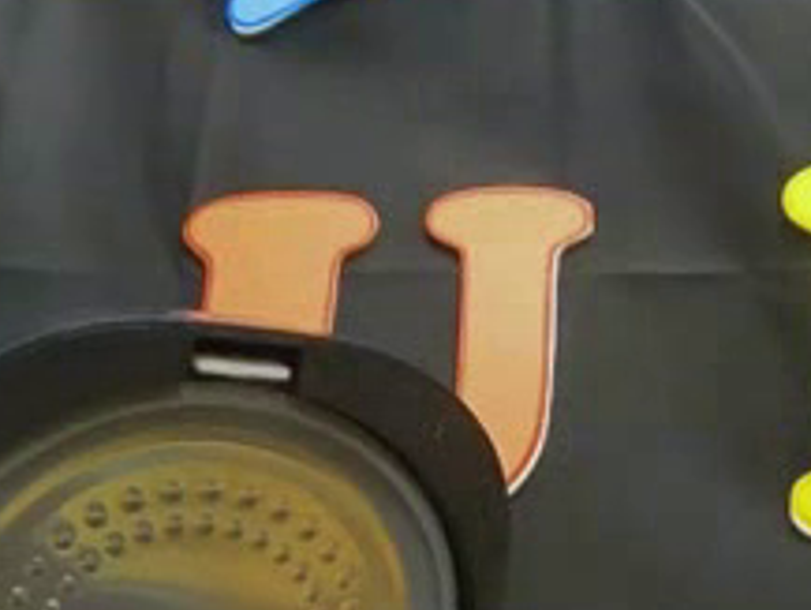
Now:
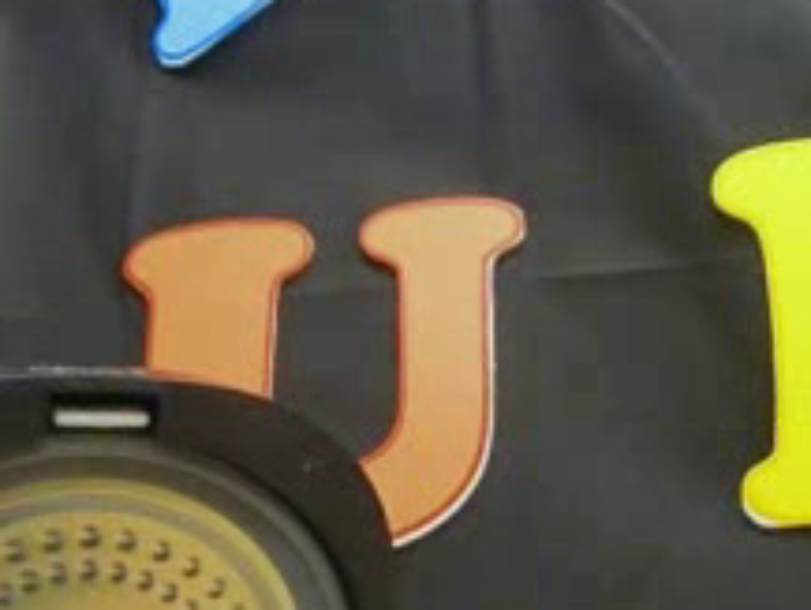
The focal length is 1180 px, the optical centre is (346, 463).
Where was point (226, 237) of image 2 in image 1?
[290, 209]
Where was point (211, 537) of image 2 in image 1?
[332, 498]
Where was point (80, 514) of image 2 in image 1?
[204, 466]
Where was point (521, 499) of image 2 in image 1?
[572, 491]
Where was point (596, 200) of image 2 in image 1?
[664, 201]
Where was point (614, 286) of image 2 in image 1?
[677, 287]
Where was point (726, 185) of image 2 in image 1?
[797, 196]
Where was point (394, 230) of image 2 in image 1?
[460, 214]
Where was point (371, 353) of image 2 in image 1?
[431, 335]
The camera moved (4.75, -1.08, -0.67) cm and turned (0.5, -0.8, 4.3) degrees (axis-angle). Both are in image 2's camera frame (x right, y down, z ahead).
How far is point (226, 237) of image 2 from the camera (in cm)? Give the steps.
Match in image 1: (290, 209)
Lens distortion: too large to triangulate
Depth ~ 93.6 cm
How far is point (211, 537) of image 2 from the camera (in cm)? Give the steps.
Match in image 1: (332, 498)
Lens distortion: too large to triangulate
Depth ~ 39.4 cm
